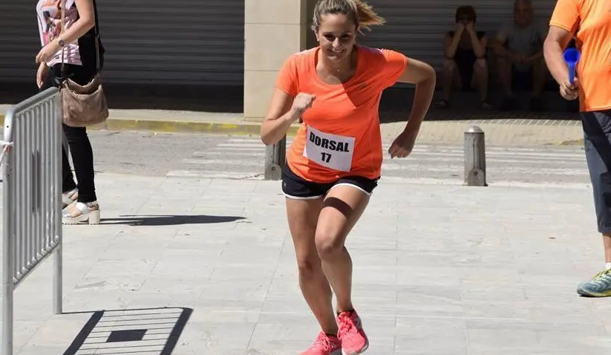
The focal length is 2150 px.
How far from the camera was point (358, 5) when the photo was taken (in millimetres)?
9718

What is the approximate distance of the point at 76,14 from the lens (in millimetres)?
15071

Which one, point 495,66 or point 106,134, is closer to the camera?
point 106,134

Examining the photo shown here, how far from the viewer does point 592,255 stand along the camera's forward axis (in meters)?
14.3

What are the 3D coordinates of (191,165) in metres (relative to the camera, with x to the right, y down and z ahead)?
(-1.19, -0.12, 22.56)

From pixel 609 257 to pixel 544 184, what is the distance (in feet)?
26.5

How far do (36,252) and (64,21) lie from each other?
4.66 metres

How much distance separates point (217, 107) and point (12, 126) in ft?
69.6

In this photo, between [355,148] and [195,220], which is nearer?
[355,148]

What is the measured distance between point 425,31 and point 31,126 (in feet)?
80.0

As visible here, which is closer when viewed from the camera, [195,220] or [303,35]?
[195,220]

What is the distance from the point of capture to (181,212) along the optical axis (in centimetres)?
1675

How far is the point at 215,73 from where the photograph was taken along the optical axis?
35020mm

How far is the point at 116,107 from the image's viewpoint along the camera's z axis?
3017 cm

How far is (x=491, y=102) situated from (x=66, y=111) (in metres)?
17.3

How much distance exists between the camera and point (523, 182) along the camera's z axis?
68.8 ft

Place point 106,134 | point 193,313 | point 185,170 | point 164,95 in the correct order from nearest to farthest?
point 193,313 < point 185,170 < point 106,134 < point 164,95

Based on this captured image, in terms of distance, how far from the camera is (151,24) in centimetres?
3492

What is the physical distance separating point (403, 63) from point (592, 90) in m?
2.50

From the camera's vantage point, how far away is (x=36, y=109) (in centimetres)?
1045

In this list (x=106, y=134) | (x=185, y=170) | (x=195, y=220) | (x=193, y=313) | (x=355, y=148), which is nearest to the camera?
(x=355, y=148)

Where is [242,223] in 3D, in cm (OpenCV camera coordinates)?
(-47, 34, 1590)

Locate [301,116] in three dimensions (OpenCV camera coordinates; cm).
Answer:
(-2, -28, 964)
